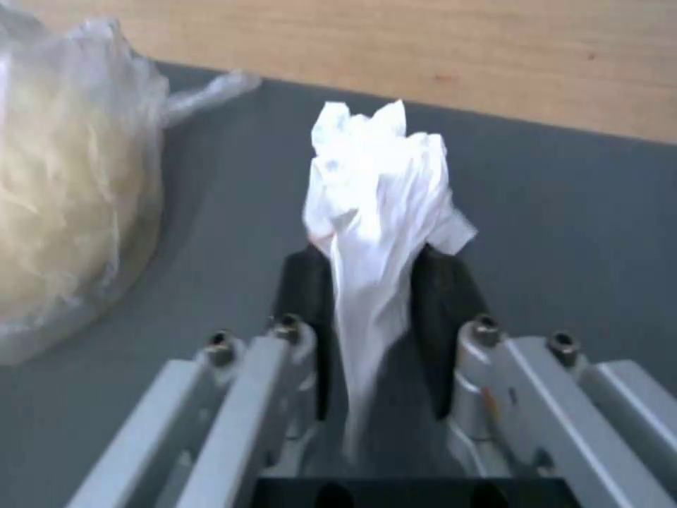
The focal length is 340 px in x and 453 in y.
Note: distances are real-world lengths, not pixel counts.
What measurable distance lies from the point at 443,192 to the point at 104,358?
0.123m

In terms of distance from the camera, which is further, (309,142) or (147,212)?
(309,142)

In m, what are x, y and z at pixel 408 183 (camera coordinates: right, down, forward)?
(0.022, -0.017, 0.108)

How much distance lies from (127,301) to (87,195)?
0.103 ft

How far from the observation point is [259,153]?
15.9cm

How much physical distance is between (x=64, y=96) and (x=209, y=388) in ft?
0.310

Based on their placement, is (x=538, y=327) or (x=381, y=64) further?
(x=381, y=64)

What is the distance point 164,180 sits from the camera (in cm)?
15.4

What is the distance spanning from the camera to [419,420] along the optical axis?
0.352 feet

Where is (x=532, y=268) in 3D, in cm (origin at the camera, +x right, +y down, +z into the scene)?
(7.2, 0.4, 12.8)

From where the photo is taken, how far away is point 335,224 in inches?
4.17

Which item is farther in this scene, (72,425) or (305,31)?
(305,31)

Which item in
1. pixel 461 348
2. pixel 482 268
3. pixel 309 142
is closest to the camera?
pixel 461 348

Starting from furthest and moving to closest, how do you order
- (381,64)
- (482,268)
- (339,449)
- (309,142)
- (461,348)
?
(381,64)
(309,142)
(482,268)
(339,449)
(461,348)

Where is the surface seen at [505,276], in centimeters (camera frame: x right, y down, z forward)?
(6.2, 0.6, 12.7)

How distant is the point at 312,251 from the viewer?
108 mm

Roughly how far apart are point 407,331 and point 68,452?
0.109 m

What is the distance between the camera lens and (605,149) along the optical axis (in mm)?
155

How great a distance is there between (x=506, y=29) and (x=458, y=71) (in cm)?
4.7

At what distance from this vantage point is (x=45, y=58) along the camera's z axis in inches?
4.34

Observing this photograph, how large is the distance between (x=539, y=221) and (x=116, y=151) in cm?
16.4

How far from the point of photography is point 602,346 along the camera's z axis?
11.4 cm

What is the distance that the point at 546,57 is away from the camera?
0.627ft
